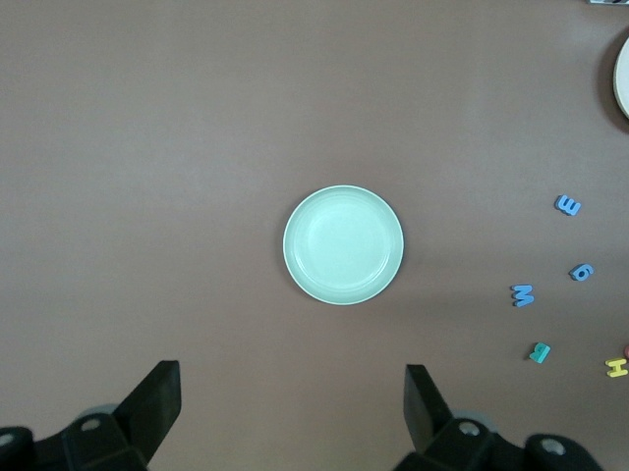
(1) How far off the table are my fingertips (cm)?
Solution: 50 cm.
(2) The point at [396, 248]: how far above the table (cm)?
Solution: 2 cm.
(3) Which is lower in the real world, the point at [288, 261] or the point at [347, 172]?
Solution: The point at [347, 172].
